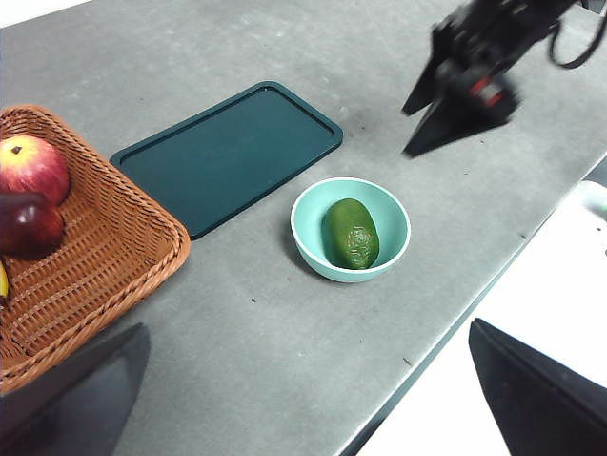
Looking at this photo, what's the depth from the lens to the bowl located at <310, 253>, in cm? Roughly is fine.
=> 42 centimetres
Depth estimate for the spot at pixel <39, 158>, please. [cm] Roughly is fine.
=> 43 centimetres
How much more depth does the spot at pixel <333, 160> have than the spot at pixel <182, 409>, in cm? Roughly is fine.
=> 19 centimetres
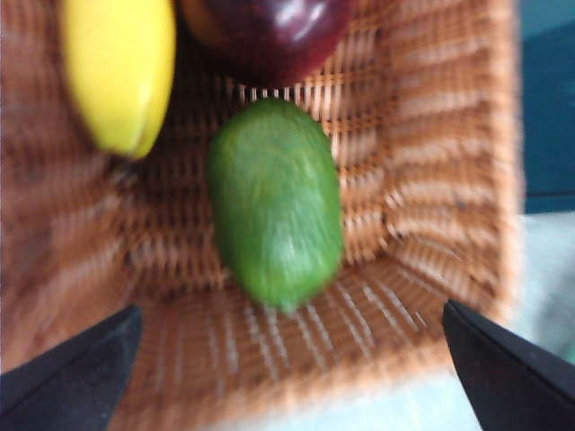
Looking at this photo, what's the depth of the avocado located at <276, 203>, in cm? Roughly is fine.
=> 16 centimetres
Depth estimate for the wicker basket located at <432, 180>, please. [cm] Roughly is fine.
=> 19 centimetres
